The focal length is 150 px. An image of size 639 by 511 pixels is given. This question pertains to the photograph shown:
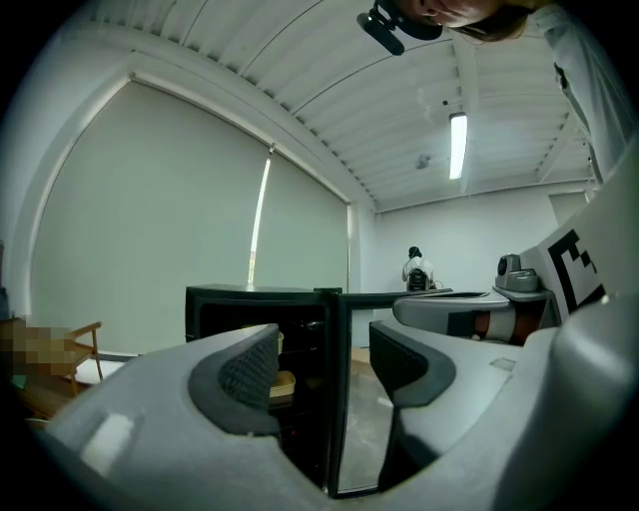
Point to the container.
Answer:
[285, 384]

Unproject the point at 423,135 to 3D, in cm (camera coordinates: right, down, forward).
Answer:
(132.6, -153.8, 142.4)

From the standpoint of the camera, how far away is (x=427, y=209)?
268.5 cm

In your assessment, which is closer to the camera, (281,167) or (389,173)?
(281,167)

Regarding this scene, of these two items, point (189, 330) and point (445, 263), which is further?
point (445, 263)

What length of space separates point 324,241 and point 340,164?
4.080 feet

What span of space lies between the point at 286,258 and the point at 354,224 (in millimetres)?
1580

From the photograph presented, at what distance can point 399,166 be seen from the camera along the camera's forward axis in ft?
6.809

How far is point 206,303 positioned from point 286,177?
1.708 meters

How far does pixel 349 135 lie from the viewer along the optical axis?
163.4 centimetres

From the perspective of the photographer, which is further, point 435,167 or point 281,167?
point 435,167

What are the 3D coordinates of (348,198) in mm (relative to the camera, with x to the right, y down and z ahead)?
(502, -1012, 2618)

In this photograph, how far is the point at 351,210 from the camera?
2.727 m

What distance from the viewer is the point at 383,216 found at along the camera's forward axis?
3249 millimetres

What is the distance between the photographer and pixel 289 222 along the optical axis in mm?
1641

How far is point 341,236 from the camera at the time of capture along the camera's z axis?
2.511 m

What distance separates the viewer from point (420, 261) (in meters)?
2.158

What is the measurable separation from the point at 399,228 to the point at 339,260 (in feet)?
5.450

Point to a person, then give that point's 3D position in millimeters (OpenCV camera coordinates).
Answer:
(413, 264), at (1478, 180, 2188)
